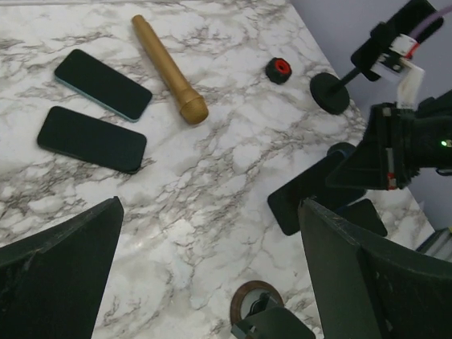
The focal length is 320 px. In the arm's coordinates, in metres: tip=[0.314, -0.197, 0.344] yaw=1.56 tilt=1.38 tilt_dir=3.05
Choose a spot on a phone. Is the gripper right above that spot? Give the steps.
Phone: pixel (80, 71)
Where the gripper would land: (116, 287)
Offset right in the image ≈ -0.108 m
Offset up in the image ≈ 0.316 m
Image right, in the arm's axes = (cos(yaw), sin(yaw)) = (cos(1.56), sin(1.56)) = (0.011, 1.000)
Image up, in the arm's axes = (-sin(yaw), cos(yaw)) = (-1.000, 0.011)
Move = offset right × image right + offset up × image up = -0.108 × (0.011, 1.000) + 0.316 × (-1.000, 0.011) = (-0.317, -0.105) m
Target = tip + move = (0.314, -0.197) + (-0.317, -0.105) = (-0.003, -0.302) m
Length of the move = √((-0.317)² + (-0.105)²) = 0.334 m
Lined up (within 0.02 m)? 0.334 ≥ 0.02, so no
